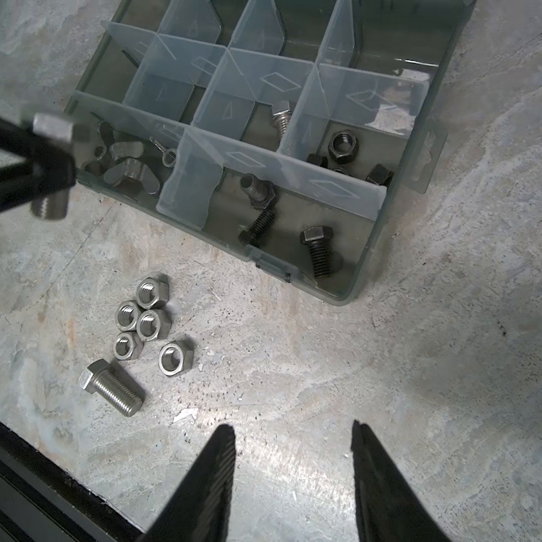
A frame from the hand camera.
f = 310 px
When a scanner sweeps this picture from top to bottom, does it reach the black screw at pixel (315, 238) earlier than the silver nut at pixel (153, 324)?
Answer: Yes.
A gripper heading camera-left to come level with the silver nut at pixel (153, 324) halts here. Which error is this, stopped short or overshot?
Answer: Stopped short.
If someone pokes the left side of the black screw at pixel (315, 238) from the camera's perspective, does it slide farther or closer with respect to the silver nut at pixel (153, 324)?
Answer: Farther.
